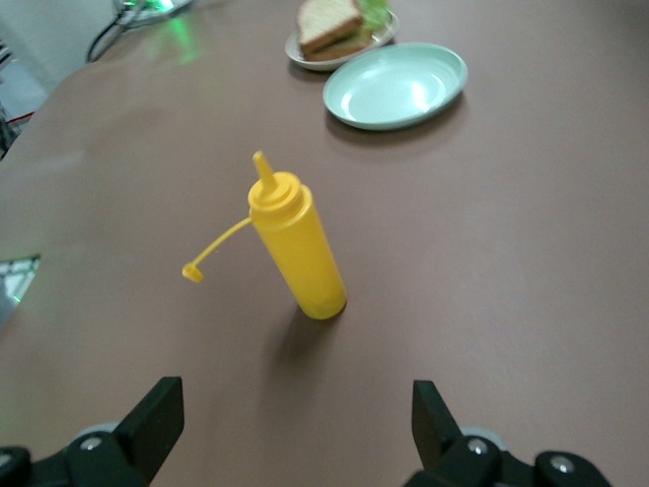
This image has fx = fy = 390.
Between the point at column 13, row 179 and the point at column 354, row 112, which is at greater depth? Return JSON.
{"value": "point at column 13, row 179"}
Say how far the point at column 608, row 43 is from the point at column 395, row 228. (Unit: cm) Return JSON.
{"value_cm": 41.3}
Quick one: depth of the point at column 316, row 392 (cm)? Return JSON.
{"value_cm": 32.9}
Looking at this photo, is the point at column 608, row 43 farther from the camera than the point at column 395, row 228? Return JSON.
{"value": true}
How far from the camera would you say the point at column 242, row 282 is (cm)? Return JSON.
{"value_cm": 42.5}
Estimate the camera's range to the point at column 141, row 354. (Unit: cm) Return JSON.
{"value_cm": 39.9}
